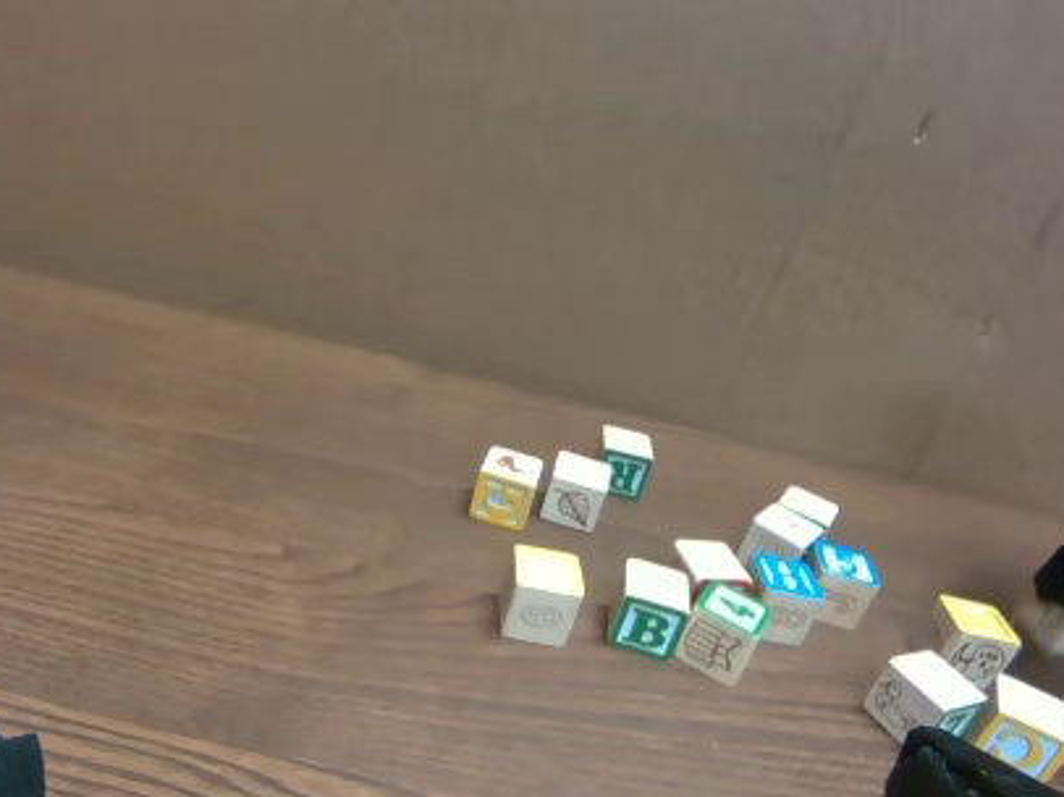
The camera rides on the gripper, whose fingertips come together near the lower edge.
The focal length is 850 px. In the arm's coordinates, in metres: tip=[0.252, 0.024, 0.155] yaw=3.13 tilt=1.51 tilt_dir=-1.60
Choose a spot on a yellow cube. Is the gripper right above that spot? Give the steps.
Yellow cube: at (1023, 724)
Spot straight below the gripper: below the image
Error right in the image ≈ 0.285 m
Error up in the image ≈ 0.189 m
Image right, in the arm's axes = (cos(yaw), sin(yaw)) = (cos(3.13), sin(3.13)) = (-1.000, 0.012)
Image up, in the arm's axes = (-sin(yaw), cos(yaw)) = (-0.012, -1.000)
Move = error right × image right + error up × image up = 0.285 × (-1.000, 0.012) + 0.189 × (-0.012, -1.000) = (-0.287, -0.186) m
Goal = tip + move = (0.252, 0.024) + (-0.287, -0.186) = (-0.035, -0.162) m
Distance to move = √((-0.287)² + (-0.186)²) = 0.342 m
Lined up (within 0.02 m)? 0.342 ≥ 0.02, so no
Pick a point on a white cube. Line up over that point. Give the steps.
White cube: at (926, 696)
Spot straight below the gripper: below the image
Error right in the image ≈ 0.246 m
Error up in the image ≈ 0.200 m
Image right, in the arm's axes = (cos(yaw), sin(yaw)) = (cos(3.13), sin(3.13)) = (-1.000, 0.012)
Image up, in the arm's axes = (-sin(yaw), cos(yaw)) = (-0.012, -1.000)
Move = error right × image right + error up × image up = 0.246 × (-1.000, 0.012) + 0.200 × (-0.012, -1.000) = (-0.248, -0.197) m
Goal = tip + move = (0.252, 0.024) + (-0.248, -0.197) = (0.004, -0.173) m
Distance to move = √((-0.248)² + (-0.197)²) = 0.317 m
Lined up to begin with (within 0.02 m)? 0.317 ≥ 0.02, so no
